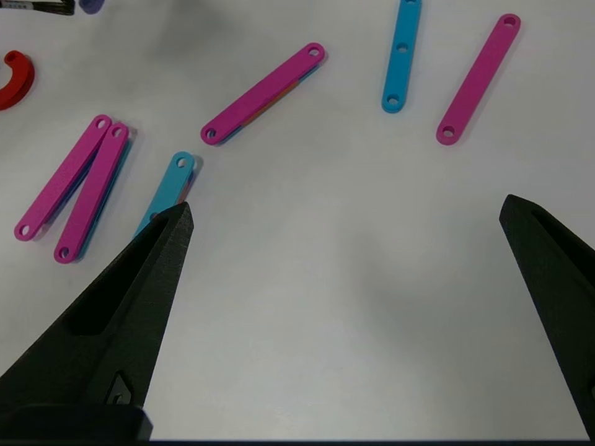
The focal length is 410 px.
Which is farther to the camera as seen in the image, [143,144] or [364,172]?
[143,144]

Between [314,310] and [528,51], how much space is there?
26.8 centimetres

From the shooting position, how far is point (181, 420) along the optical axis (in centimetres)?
28.5

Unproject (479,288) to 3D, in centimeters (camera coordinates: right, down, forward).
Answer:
(12.6, 4.5, 27.1)

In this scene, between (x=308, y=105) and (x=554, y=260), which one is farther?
(x=308, y=105)

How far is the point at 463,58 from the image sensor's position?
1.071ft

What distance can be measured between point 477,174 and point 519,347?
12.5 cm

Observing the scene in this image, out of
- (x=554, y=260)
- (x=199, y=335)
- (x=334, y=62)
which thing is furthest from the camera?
(x=334, y=62)

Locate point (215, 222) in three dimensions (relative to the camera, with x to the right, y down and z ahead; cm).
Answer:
(-6.5, -0.1, 32.8)

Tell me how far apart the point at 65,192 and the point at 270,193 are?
0.611ft

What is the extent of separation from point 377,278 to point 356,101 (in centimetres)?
14.9

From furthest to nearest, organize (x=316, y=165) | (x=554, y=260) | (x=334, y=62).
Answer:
(x=334, y=62) > (x=316, y=165) > (x=554, y=260)

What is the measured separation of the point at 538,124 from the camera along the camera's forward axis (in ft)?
0.97

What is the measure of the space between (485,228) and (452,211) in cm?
2.6

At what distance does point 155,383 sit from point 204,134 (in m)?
0.20

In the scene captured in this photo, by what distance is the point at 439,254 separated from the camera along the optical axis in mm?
284

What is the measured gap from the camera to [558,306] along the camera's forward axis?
91mm

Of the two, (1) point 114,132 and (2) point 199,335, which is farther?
(1) point 114,132

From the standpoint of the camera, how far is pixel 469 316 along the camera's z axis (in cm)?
26.7

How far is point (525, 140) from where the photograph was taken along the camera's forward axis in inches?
11.64

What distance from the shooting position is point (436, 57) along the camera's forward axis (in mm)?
332

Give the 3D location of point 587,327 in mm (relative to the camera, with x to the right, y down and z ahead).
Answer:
(60, 22, 81)

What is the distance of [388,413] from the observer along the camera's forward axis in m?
0.26
